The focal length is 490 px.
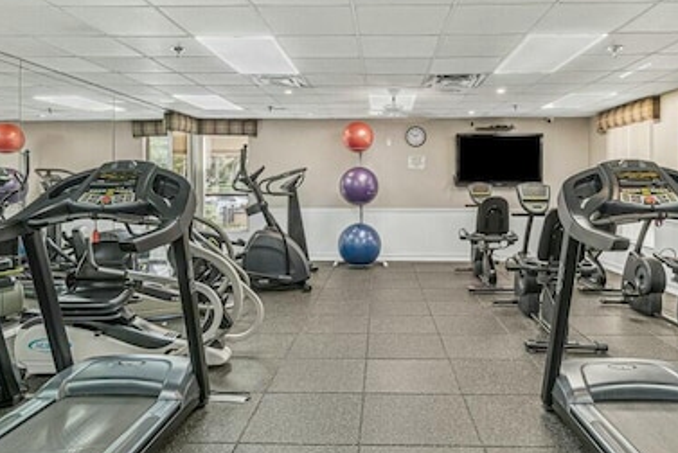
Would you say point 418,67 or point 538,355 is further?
point 418,67

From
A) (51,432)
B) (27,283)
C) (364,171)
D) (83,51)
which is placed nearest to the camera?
(51,432)

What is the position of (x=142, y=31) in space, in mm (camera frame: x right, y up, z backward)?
(-1474, 1498, -3727)

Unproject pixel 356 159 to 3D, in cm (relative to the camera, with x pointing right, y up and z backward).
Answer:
(35, 121, -850)

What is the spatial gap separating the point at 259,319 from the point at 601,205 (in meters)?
2.38

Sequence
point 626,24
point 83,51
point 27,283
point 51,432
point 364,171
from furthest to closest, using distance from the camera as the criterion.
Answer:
point 364,171, point 27,283, point 83,51, point 626,24, point 51,432

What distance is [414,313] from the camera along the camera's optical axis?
5.04 metres

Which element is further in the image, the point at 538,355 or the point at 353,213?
the point at 353,213

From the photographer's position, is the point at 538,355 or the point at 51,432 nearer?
the point at 51,432

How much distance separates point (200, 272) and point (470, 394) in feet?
9.87

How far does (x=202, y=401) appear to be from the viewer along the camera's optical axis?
9.97ft

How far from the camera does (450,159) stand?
8337mm

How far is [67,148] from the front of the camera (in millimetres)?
7015

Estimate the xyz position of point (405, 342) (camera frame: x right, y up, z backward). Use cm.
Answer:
(58, -95, -415)

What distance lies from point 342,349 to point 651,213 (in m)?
2.50

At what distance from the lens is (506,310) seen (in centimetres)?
510

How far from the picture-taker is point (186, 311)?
9.47 feet

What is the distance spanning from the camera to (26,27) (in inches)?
147

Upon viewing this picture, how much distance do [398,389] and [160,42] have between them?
3231 millimetres

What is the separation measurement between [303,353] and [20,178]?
151 inches

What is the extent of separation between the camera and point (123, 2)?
3152 millimetres

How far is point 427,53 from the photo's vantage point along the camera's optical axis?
417 centimetres

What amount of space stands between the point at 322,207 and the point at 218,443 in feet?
19.8
